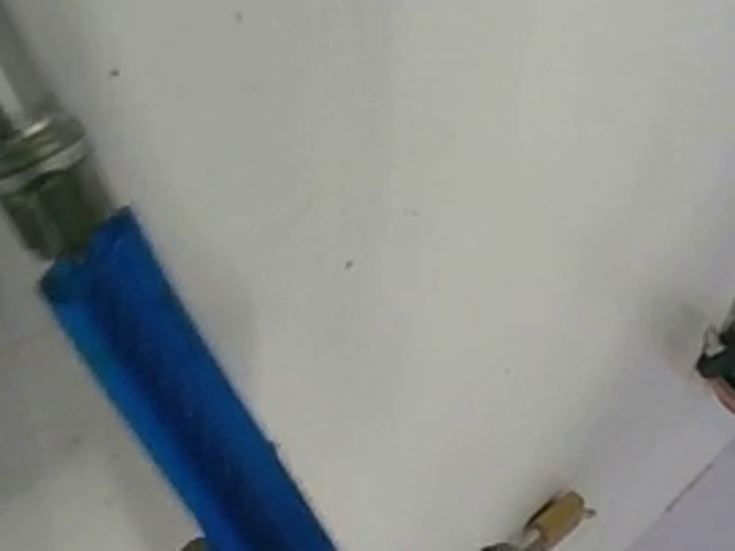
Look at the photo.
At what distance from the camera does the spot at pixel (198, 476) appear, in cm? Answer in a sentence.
Along the camera's viewing axis, the spot at pixel (198, 476) is 11.7 cm out.
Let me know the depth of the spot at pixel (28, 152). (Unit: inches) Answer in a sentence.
The distance from the camera to the spot at pixel (28, 152) is 4.2 in.
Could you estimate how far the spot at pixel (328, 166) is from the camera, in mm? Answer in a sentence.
The estimated depth of the spot at pixel (328, 166) from the camera is 171 mm.
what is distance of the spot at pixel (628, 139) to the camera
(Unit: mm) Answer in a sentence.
Relative to the camera, the spot at pixel (628, 139) sits at a depth of 264 mm.
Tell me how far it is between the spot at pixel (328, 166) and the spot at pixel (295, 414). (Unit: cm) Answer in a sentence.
The real-world distance between the spot at pixel (328, 166) and the spot at pixel (295, 414) is approximately 6.3 cm.
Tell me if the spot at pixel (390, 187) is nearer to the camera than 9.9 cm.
No
